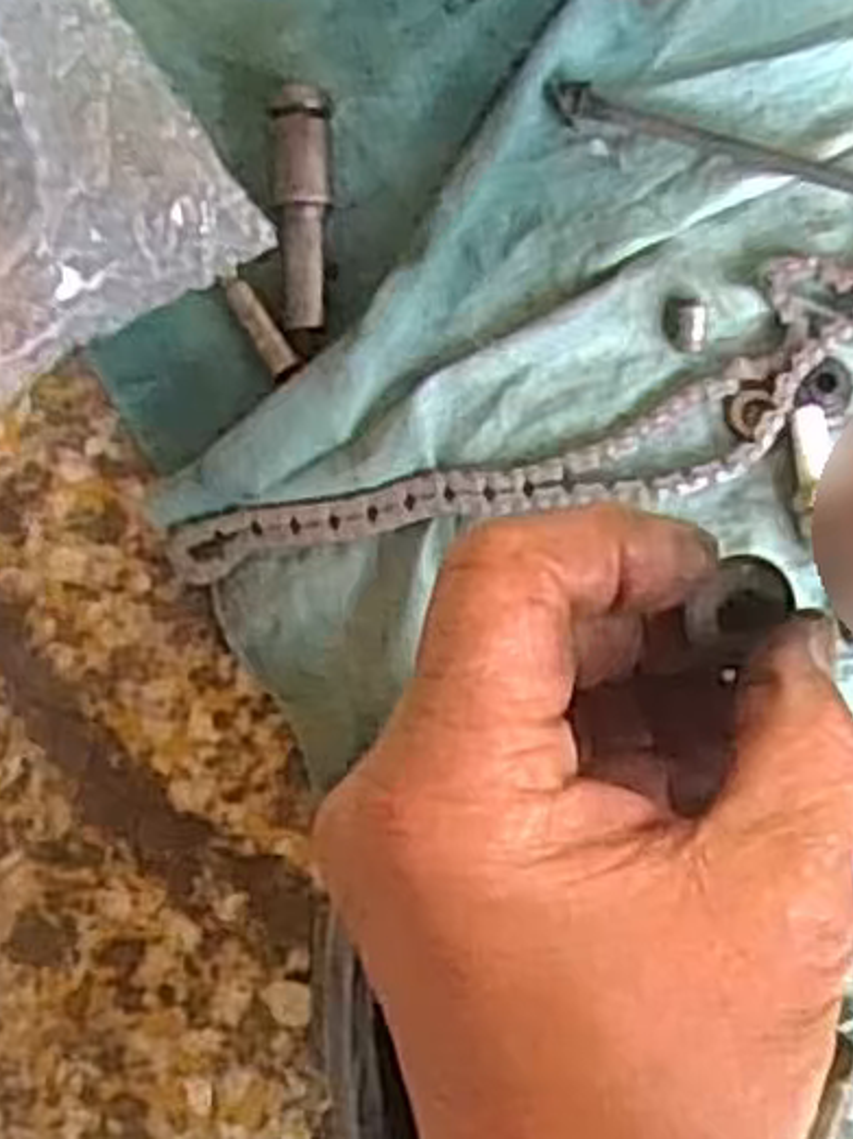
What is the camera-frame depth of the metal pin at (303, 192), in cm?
49.8
